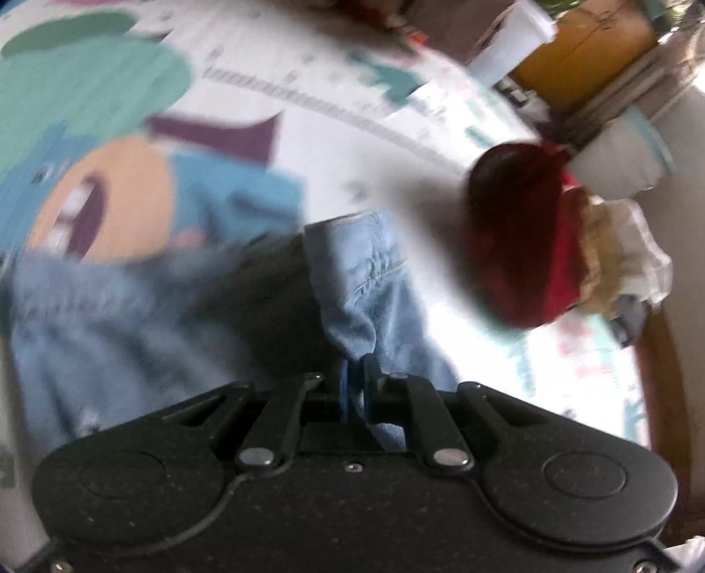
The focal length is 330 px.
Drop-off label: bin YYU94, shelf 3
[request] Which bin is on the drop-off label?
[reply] The drop-off label says bin YYU94.
[request] Estimate how far the printed mat @ x=335, y=132 lies from the surface at x=365, y=22 in the physical scene. Round it.
[reply] In the real scene, the surface at x=365, y=22 and the printed mat @ x=335, y=132 are separated by 54 centimeters, point to point.
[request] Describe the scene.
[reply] A black gripper is closed on a piece of blue denim, lifting part of it from a white mat printed with colourful cartoon figures. A dark red item lies further back on the mat. Containers and other clutter are around the far edge.
[request] Say the depth of the surface at x=202, y=305. Round it.
[reply] The distance between the camera and the surface at x=202, y=305 comes out to 17 centimeters.
[request] Determine whether the surface at x=458, y=87 is located at a distance greater than 170 centimeters from the camera.
[reply] No.
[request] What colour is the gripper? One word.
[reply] Black
[request] Okay, the jeans @ x=366, y=269 versus the printed mat @ x=335, y=132: which one's closer to the camera?
[reply] Out of the jeans @ x=366, y=269 and the printed mat @ x=335, y=132, closest to the camera is the jeans.
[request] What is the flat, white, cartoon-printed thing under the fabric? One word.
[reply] Mat
